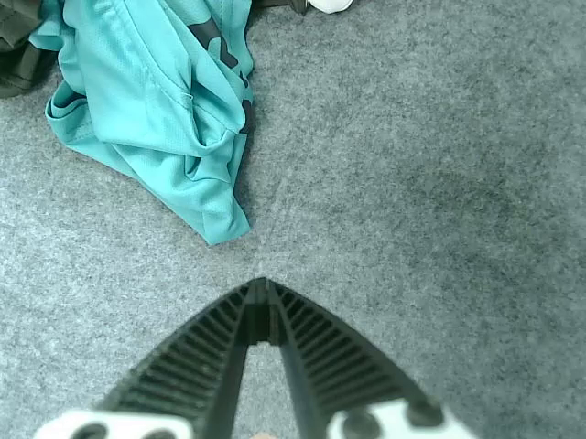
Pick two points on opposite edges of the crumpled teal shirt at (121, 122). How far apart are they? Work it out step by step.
Real size ≈ 12.1 cm
Endpoints: (49, 122), (247, 122)
Apparent size = 247 − 49 = 198 px
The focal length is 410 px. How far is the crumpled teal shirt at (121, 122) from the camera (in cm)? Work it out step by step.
Distance from the camera = focal length × real size ÷ apparent size = 410 × 12.1 ÷ 198 = 25.1 cm
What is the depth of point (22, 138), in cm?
27.6
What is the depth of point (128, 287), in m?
0.275
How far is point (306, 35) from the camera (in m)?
0.269
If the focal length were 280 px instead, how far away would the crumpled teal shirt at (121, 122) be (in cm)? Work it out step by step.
Distance from the camera = focal length × real size ÷ apparent size = 280 × 12.1 ÷ 198 = 17.1 cm
